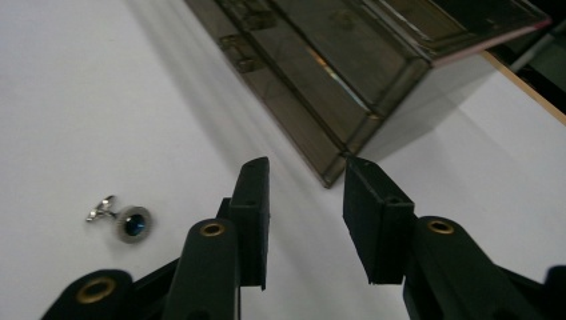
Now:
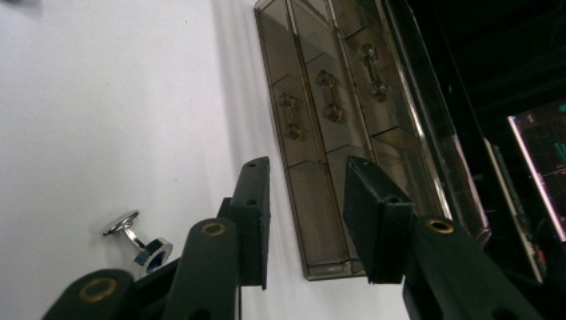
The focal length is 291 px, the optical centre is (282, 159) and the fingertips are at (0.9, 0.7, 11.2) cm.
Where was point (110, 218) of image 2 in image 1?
[89, 204]
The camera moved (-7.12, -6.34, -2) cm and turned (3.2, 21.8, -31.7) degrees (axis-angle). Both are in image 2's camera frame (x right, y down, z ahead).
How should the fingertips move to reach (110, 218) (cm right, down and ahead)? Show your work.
Match in image 1: (89, 204)
Lens distortion: small
Corrected for the turn = (89, 204) rotated by (-3.2, -21.8, 31.7) degrees = (-130, 46)
Disparity in x = -130 - 110 = -240 px
Pixels from centre = -130 - 282 = -412 px
Depth = (focal length * move right - pixels from centre * move ahead) / disparity = (291 * (-7.12) - (-412) * (-2)) / (-240) = (-2071.92 - 824) / (-240) = -2895.92 / (-240) = 12.1 cm
Right of the camera = (x - centre x) * depth / focal length = (110 - 282) * 12.1 / 291 = -7.2 cm
Down from the camera = (y - centre y) * depth / focal length = (218 - 159) * 12.1 / 291 = 2.5 cm
From the fingertips = (right, down, depth) - fingertips = (-7.2, 2.5, 12.1) - (0.9, 0.7, 11.2) = (-8.1, 1.8, 0.9) cm
Between the fingers? no
